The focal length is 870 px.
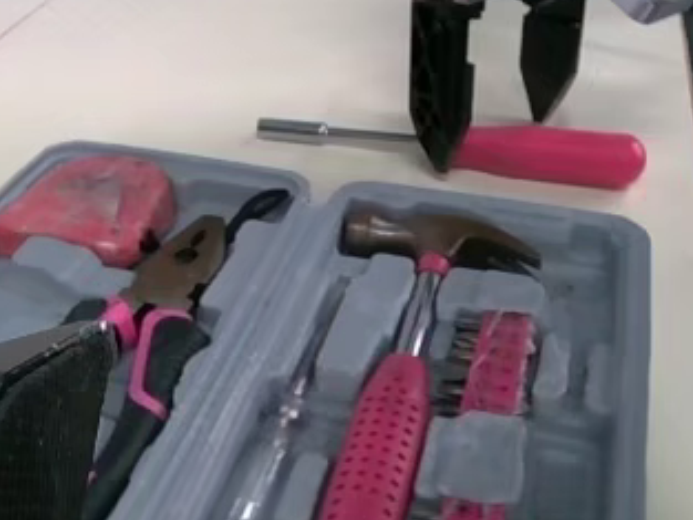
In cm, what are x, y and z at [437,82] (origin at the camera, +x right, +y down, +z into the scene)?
(3.8, -7.5, 37.0)

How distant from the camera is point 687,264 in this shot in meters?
0.336

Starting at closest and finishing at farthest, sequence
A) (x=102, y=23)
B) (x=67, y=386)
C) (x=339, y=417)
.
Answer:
(x=67, y=386) < (x=339, y=417) < (x=102, y=23)

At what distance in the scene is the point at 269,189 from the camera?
353mm

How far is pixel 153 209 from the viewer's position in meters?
0.335

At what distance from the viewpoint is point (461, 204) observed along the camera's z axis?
34.1cm

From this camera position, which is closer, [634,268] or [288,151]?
[634,268]

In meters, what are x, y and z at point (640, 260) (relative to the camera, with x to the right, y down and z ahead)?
(0.105, 0.000, 0.312)

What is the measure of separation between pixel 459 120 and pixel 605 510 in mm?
193

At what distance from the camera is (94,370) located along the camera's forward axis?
0.311 feet

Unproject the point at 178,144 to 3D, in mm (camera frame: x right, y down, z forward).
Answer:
(-79, -54, 406)

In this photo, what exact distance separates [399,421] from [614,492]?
0.061 metres

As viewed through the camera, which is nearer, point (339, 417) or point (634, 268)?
point (339, 417)

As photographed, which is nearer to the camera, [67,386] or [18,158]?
[67,386]

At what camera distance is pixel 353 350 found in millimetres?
276

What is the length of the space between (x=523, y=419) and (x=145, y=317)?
0.129 metres

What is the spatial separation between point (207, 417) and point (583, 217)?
6.49 inches

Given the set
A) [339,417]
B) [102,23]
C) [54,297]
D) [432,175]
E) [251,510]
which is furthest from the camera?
[102,23]

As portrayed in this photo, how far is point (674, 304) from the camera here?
1.038 ft

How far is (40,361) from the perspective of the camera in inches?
3.19

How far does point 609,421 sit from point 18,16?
0.446 metres

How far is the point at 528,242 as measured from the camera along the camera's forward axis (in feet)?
1.091

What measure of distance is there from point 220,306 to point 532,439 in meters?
0.111
